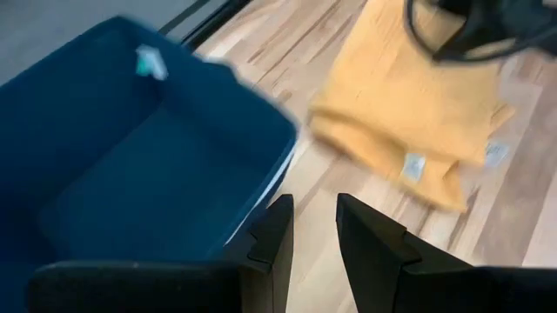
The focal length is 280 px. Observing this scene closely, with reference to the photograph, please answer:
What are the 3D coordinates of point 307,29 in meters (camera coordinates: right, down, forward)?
(0.049, -0.241, 0.516)

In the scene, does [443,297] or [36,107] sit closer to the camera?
[443,297]

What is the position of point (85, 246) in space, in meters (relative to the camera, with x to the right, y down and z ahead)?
(-0.241, 0.107, 0.344)

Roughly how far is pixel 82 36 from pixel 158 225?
23.4 cm

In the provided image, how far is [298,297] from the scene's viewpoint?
12.00 inches

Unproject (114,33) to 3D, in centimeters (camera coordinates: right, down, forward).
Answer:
(-19.6, -14.9, 32.9)

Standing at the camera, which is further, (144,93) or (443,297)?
(144,93)

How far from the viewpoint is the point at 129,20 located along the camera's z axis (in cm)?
31.4

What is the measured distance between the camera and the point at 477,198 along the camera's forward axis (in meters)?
0.343

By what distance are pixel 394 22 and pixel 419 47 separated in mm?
41

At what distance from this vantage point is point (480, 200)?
342 millimetres

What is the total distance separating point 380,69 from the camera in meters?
0.337

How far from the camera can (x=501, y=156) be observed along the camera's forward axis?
37.1 cm

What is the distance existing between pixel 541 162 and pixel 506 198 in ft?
0.268

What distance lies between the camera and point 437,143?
1.094 feet

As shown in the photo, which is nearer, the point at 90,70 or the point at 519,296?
the point at 519,296

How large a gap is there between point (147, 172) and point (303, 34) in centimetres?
35.4

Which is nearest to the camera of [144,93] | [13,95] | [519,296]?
[519,296]

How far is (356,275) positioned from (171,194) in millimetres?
331

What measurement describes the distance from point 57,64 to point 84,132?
0.090 meters

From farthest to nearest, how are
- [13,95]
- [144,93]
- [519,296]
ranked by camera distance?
1. [144,93]
2. [13,95]
3. [519,296]

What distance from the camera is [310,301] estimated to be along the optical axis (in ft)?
0.991

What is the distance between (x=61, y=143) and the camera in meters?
0.350
